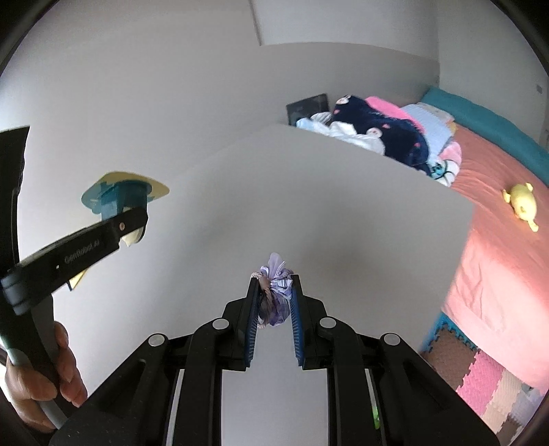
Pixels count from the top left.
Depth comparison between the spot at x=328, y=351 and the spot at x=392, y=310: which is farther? The spot at x=392, y=310
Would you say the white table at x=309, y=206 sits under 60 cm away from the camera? Yes
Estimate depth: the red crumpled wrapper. I'd need a view that shows the red crumpled wrapper, and this one doesn't.
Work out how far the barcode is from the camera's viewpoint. I can't answer that: there isn't a barcode in the photo.
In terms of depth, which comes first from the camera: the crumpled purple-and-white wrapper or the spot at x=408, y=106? The crumpled purple-and-white wrapper
